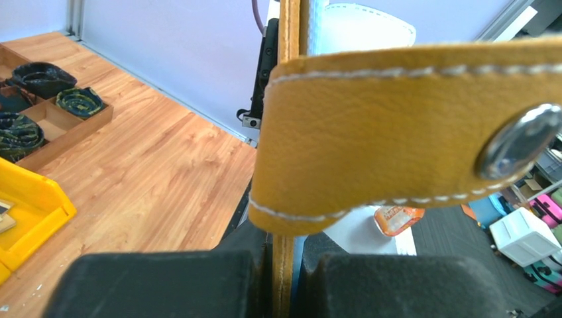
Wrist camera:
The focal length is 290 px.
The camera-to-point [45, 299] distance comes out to 41.8cm.
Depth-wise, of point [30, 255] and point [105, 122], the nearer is point [30, 255].
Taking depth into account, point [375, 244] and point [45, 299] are 79.1cm apart.
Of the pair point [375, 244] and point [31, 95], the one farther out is point [375, 244].
